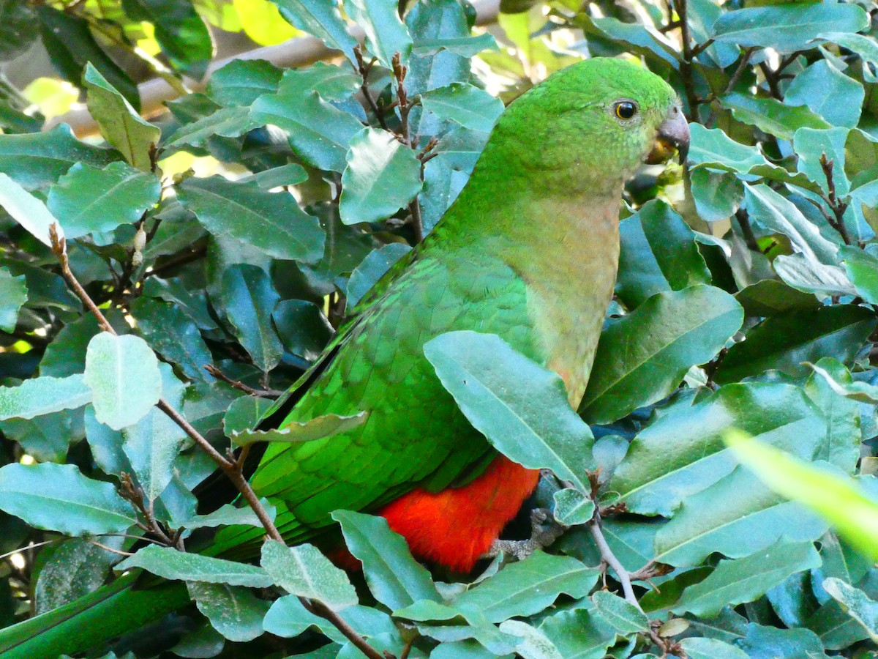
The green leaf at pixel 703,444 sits 38 centimetres from the camera.
